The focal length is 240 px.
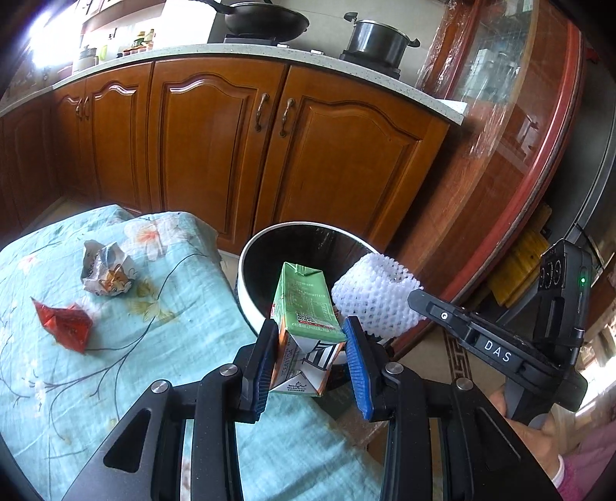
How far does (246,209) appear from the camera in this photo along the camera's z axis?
0.754 meters

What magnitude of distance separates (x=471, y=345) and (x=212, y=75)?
0.767m

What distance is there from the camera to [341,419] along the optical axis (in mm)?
399

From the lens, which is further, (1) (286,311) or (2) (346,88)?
(2) (346,88)

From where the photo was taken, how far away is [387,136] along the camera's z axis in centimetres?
54.7

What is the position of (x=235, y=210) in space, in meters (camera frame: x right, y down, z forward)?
(-0.252, -0.179, 0.762)

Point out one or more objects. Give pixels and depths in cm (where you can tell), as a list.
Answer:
- red wrapper (66, 324)
- crumpled printed wrapper (108, 269): 17.8 cm
- wooden glass-fronted cabinet (519, 135)
- white-rimmed trash bin (246, 262): 26.2 cm
- green milk carton (308, 308): 11.8 cm
- teal floral tablecloth (134, 366): 15.6 cm

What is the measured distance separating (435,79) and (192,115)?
38.62 inches

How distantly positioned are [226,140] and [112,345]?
24.69 inches

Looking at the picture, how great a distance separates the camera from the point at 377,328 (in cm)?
19.1

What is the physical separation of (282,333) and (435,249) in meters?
0.631

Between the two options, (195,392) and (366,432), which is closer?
(195,392)

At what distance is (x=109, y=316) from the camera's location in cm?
17.7

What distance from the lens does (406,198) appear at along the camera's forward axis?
65.5 cm

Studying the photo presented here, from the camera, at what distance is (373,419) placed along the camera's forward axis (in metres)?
0.062

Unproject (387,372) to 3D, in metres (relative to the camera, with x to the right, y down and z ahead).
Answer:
(0.026, 0.037, 0.073)

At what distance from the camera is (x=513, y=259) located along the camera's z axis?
2.342 ft

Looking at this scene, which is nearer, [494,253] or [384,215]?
[494,253]
